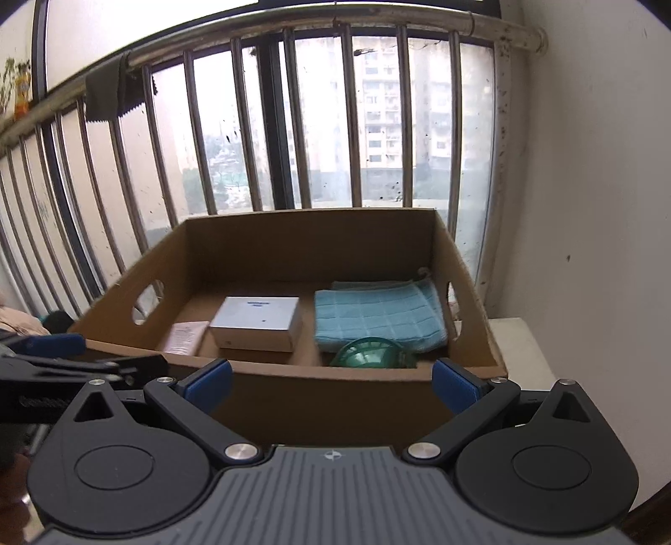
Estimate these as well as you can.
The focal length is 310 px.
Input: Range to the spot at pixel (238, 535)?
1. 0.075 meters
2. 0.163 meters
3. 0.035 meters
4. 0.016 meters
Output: 3.
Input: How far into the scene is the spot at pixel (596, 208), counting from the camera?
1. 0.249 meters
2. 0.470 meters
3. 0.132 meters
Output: 2.
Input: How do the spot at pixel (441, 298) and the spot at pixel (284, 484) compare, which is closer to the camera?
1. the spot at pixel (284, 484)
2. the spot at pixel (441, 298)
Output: 1.
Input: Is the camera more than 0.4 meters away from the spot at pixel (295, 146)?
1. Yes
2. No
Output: 1.
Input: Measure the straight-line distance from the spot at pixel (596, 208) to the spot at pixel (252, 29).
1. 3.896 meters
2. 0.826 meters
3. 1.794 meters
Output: 2.
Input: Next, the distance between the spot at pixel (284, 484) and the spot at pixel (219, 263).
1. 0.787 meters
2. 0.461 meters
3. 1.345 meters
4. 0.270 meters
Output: 2.
